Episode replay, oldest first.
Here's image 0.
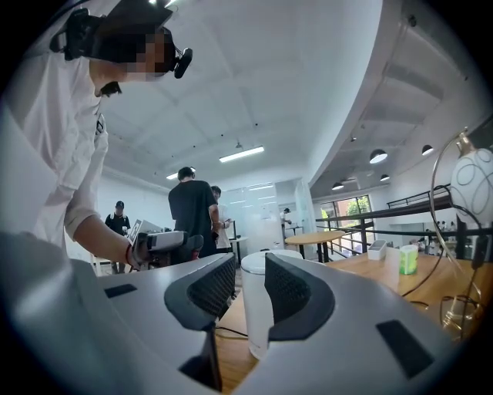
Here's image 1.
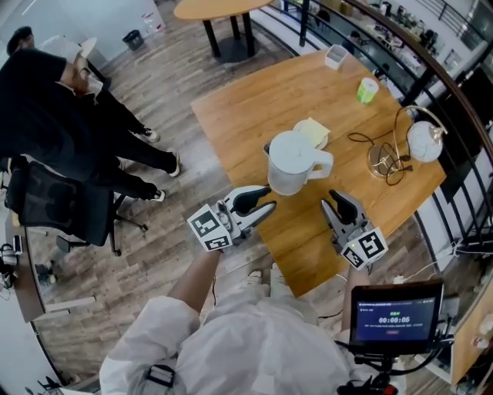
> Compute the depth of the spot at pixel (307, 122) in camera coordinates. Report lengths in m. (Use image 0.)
2.40
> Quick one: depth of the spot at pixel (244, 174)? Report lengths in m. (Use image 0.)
4.19
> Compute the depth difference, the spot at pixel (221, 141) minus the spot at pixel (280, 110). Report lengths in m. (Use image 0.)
0.90
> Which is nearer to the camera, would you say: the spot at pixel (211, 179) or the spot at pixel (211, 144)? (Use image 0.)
spot at pixel (211, 144)
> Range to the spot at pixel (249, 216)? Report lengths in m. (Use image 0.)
3.81
